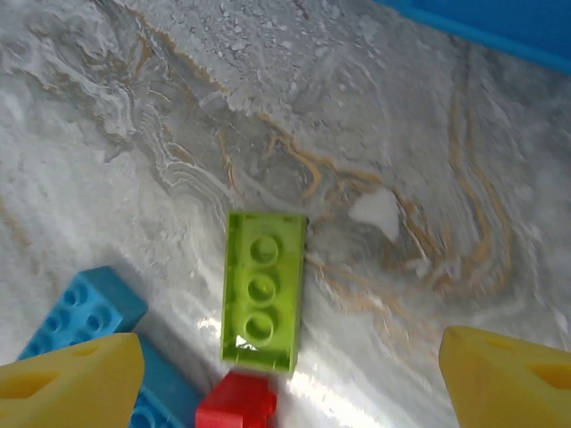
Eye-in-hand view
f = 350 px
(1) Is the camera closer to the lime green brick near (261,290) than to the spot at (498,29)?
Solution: No.
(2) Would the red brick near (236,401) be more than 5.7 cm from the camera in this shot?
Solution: Yes.
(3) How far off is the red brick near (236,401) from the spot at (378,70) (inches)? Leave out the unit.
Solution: 5.7
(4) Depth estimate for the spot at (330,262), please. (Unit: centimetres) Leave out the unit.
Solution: 14.8
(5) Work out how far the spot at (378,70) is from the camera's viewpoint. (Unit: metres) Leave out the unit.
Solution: 0.142
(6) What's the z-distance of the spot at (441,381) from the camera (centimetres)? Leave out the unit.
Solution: 13.8
